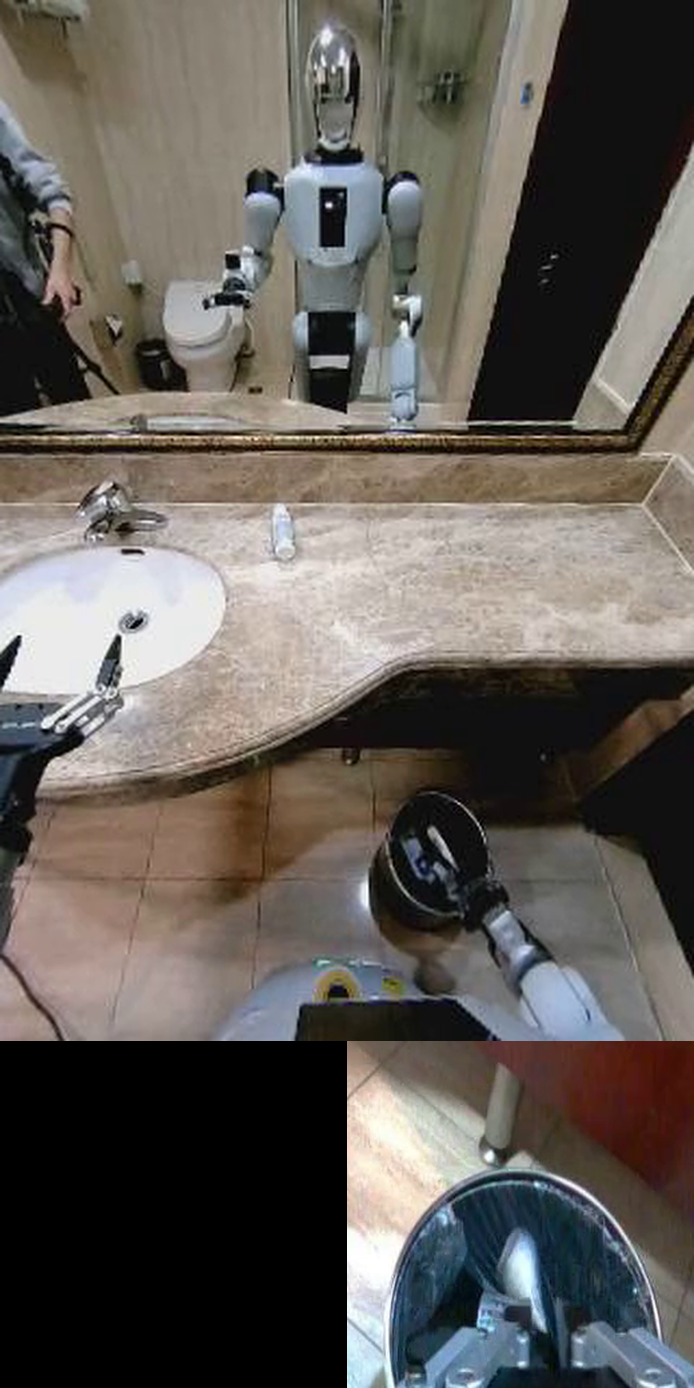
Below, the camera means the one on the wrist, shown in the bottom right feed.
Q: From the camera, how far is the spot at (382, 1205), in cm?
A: Roughly 67.6 centimeters
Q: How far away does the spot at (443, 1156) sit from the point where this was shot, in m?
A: Roughly 0.733 meters
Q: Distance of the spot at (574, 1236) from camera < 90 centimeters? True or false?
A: True
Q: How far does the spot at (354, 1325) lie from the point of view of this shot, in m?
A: Roughly 0.599 meters
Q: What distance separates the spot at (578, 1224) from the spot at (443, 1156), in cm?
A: Roughly 37.8 centimeters
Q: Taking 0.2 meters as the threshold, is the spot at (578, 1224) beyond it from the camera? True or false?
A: True
